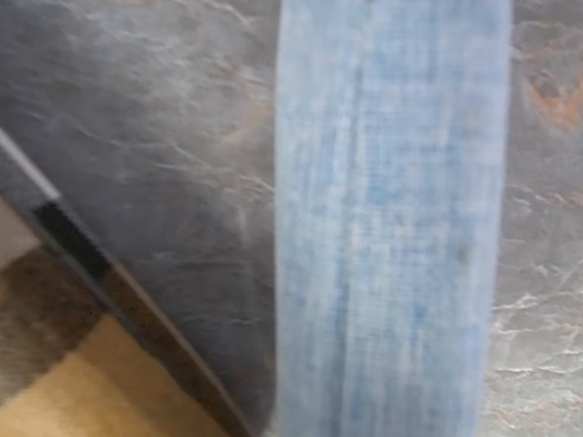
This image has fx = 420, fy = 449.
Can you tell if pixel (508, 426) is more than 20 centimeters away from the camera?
no
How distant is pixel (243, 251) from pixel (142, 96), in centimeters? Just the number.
4.0
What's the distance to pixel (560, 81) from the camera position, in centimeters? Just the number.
10.6
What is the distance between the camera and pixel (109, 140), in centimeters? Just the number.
10.3
